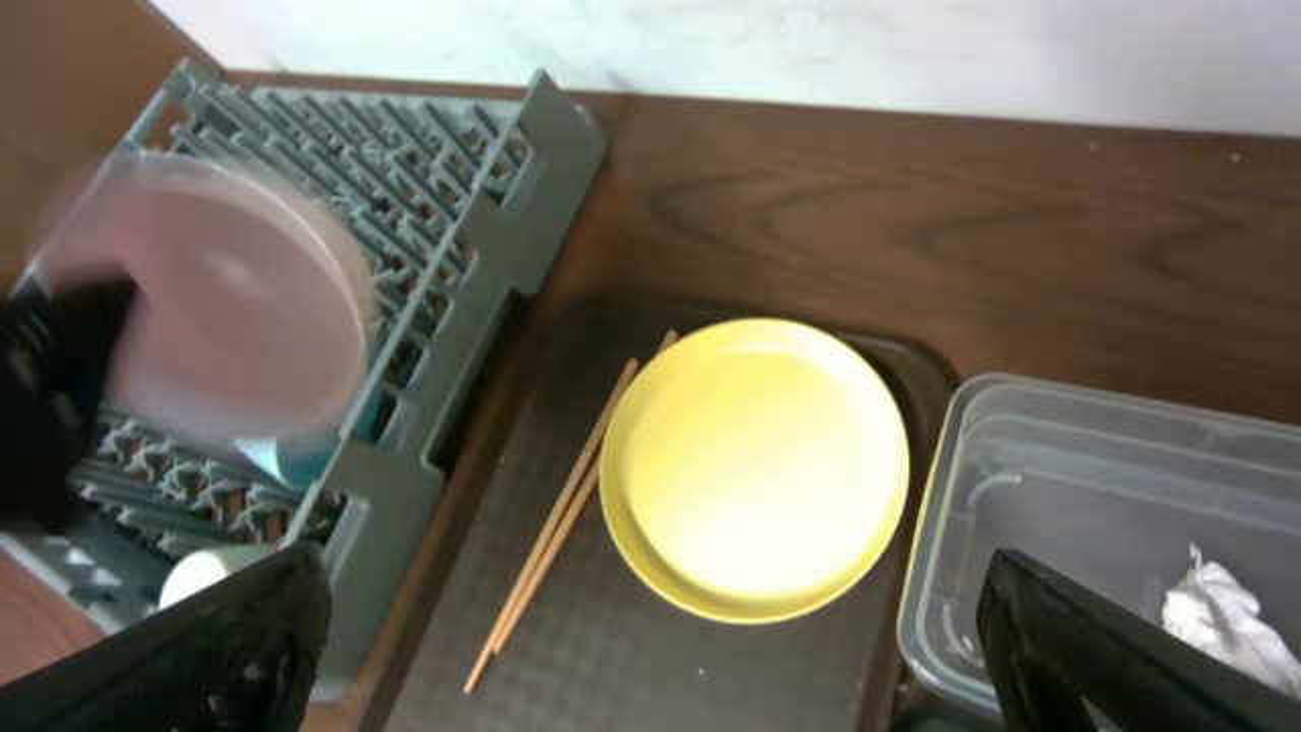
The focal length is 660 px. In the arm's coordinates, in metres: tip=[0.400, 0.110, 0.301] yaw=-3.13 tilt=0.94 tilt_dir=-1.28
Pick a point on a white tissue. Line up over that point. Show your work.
White tissue: at (1212, 608)
Spot straight below the gripper: (845, 668)
Error right in the picture ≈ 0.165 m
Error up in the picture ≈ 0.024 m
Picture right, in the arm's axes = (cos(yaw), sin(yaw)) = (cos(-3.13), sin(-3.13)) = (-1.000, -0.012)
Picture up, in the arm's axes = (-sin(yaw), cos(yaw)) = (0.012, -1.000)
Move = error right × picture right + error up × picture up = 0.165 × (-1.000, -0.012) + 0.024 × (0.012, -1.000) = (-0.165, -0.026) m
Target = tip + move = (0.400, 0.110) + (-0.165, -0.026) = (0.235, 0.084) m
Length of the move = √((-0.165)² + (-0.026)²) = 0.167 m
Lined up already (within 0.02 m)? 0.167 ≥ 0.02, so no
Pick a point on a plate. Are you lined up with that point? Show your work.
Plate: at (757, 440)
Spot straight below the gripper: (845, 668)
Error right in the picture ≈ -0.037 m
Error up in the picture ≈ 0.131 m
Picture right, in the arm's axes = (cos(yaw), sin(yaw)) = (cos(-3.13), sin(-3.13)) = (-1.000, -0.012)
Picture up, in the arm's axes = (-sin(yaw), cos(yaw)) = (0.012, -1.000)
Move = error right × picture right + error up × picture up = -0.037 × (-1.000, -0.012) + 0.131 × (0.012, -1.000) = (0.039, -0.131) m
Target = tip + move = (0.400, 0.110) + (0.039, -0.131) = (0.439, -0.021) m
Length of the move = √(0.039² + (-0.131)²) = 0.137 m
Lined up (within 0.02 m)? 0.137 ≥ 0.02, so no
